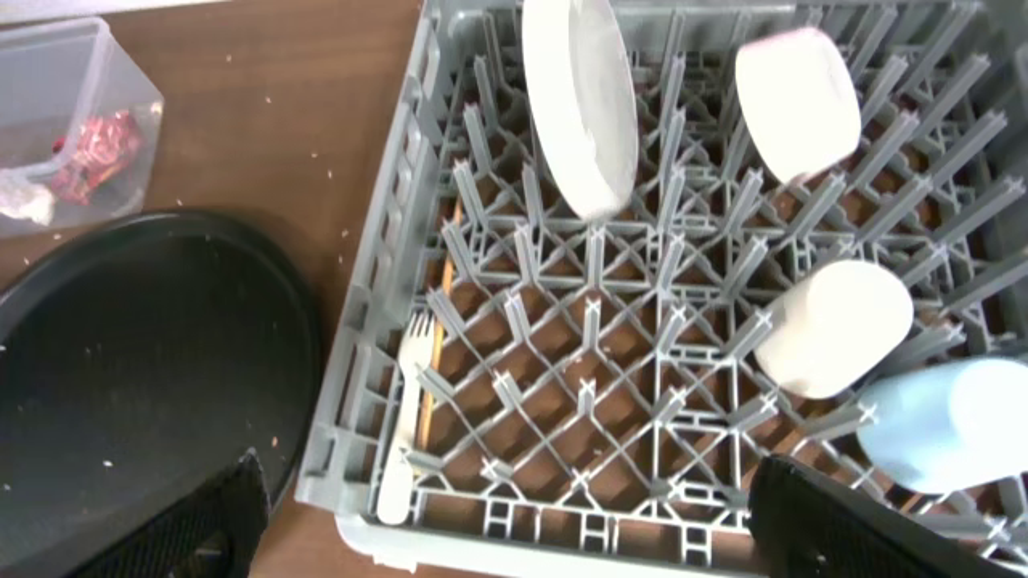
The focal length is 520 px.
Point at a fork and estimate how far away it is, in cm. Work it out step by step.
Pixel: (420, 336)
Edges: (390, 524), (421, 313)
Span in pixels = √((421 − 390)² + (524 − 313)²) = 213 px
True span ≈ 15.9 cm
Distance = focal length × true span ÷ span in pixels = 520 × 15.9 ÷ 213 = 38.8 cm
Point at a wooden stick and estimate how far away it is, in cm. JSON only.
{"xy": [447, 267], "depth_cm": 43.9}
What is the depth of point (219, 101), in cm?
59.1
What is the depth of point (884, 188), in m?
0.44
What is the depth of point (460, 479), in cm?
39.3
